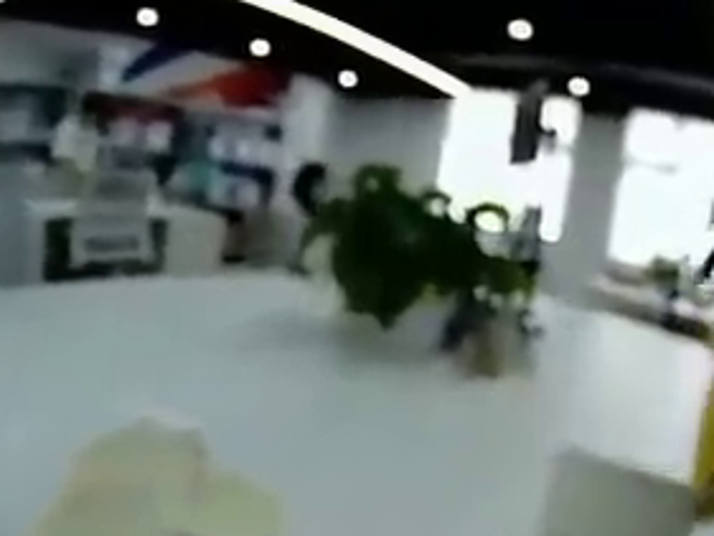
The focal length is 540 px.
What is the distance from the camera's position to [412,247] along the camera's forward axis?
2.648 ft

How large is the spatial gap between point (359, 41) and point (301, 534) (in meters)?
5.16

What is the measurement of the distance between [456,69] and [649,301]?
3.98 metres

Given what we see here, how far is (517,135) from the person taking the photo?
7.660 ft

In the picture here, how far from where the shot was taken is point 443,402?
707 millimetres

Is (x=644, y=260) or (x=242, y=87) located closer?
(x=644, y=260)

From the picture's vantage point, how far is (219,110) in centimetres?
590.7

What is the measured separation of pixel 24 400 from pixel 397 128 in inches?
252.37

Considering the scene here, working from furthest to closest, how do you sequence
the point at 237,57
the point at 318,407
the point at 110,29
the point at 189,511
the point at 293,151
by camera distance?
1. the point at 293,151
2. the point at 237,57
3. the point at 110,29
4. the point at 318,407
5. the point at 189,511

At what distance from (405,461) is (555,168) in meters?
5.58

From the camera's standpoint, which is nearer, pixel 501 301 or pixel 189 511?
pixel 189 511

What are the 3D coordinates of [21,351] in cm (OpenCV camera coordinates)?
(-45.3, 9.9, 62.8)

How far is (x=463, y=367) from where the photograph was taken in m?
0.88

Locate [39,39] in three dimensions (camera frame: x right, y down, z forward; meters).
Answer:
(-2.956, -2.365, 4.276)

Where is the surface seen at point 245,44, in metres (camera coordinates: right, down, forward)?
(-1.244, -2.677, 5.937)

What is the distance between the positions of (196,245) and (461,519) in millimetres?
2993

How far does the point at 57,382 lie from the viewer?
0.55 metres

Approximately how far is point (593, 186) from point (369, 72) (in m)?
3.19

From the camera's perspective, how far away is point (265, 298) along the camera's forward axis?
3.788 ft

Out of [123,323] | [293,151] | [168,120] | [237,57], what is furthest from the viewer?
[293,151]

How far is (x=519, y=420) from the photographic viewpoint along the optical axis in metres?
0.68

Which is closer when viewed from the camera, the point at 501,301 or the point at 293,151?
the point at 501,301

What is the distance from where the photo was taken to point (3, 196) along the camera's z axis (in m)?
0.93
